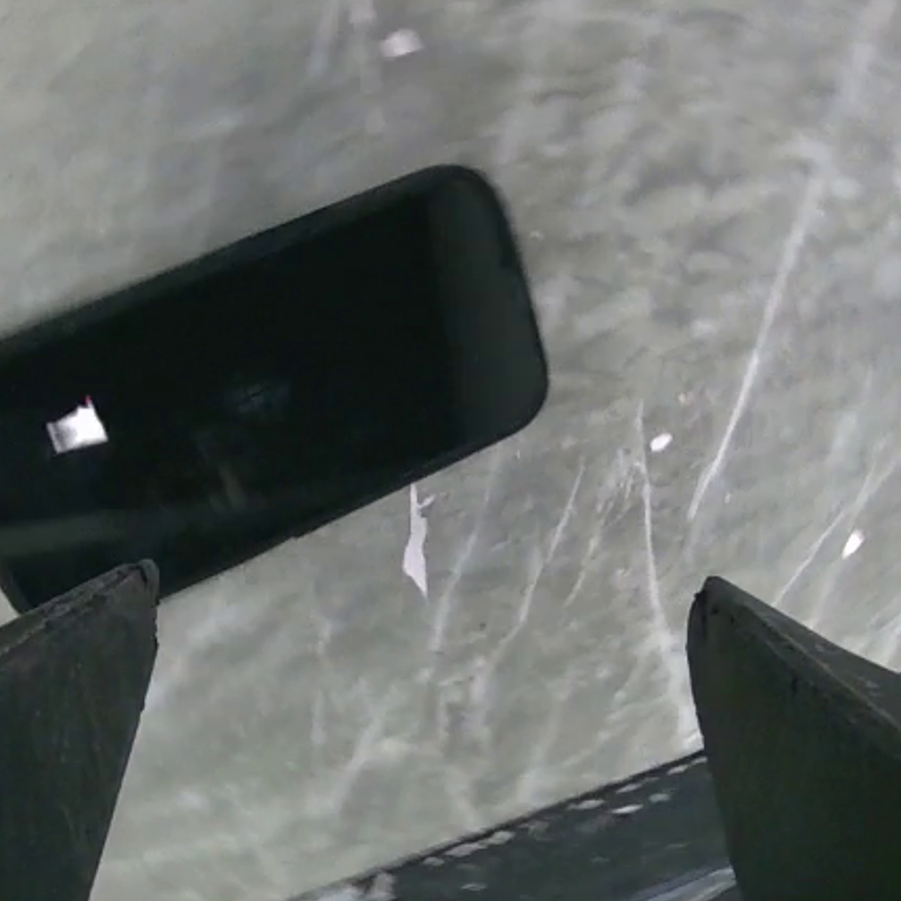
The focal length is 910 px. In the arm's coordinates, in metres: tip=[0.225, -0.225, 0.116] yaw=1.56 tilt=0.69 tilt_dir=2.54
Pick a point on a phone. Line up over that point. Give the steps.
Phone: pixel (185, 422)
Going straight down, the gripper lands at: (275, 433)
Gap right in the image ~ -0.022 m
Gap up in the image ~ 0.005 m
Image right, in the arm's axes = (cos(yaw), sin(yaw)) = (cos(1.56), sin(1.56)) = (0.011, 1.000)
Image up, in the arm's axes = (-sin(yaw), cos(yaw)) = (-1.000, 0.011)
Move = gap right * image right + gap up * image up = -0.022 * (0.011, 1.000) + 0.005 * (-1.000, 0.011) = (-0.005, -0.022) m
Goal = tip + move = (0.225, -0.225) + (-0.005, -0.022) = (0.220, -0.247) m
Distance to move = sqrt((-0.005)**2 + (-0.022)**2) = 0.023 m
Lined up to begin with (within 0.02 m)? 0.023 >= 0.02, so no
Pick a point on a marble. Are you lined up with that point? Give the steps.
Marble: pixel (822, 162)
Going straight down, the gripper lands at: (275, 433)
Gap right in the image ~ 0.172 m
Gap up in the image ~ 0.070 m
Image right, in the arm's axes = (cos(yaw), sin(yaw)) = (cos(1.56), sin(1.56)) = (0.011, 1.000)
Image up, in the arm's axes = (-sin(yaw), cos(yaw)) = (-1.000, 0.011)
Move = gap right * image right + gap up * image up = 0.172 * (0.011, 1.000) + 0.070 * (-1.000, 0.011) = (-0.068, 0.173) m
Goal = tip + move = (0.225, -0.225) + (-0.068, 0.173) = (0.157, -0.052) m
Distance to move = sqrt((-0.068)**2 + 0.173**2) = 0.186 m
Lined up (within 0.02 m)? 0.186 >= 0.02, so no
